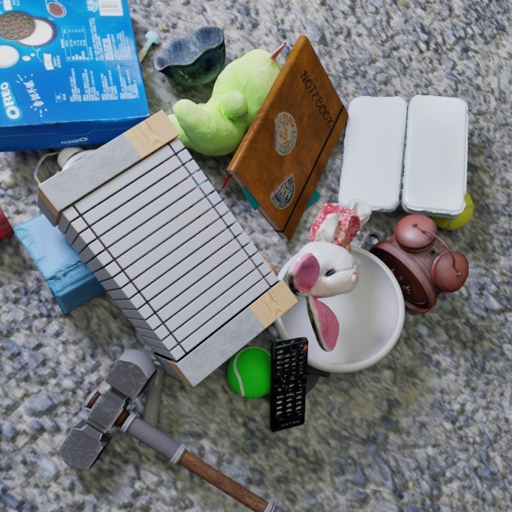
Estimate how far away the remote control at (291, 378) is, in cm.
81.6
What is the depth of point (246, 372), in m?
0.80
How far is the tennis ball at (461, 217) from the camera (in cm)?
98.9
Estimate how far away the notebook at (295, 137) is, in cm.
91.0
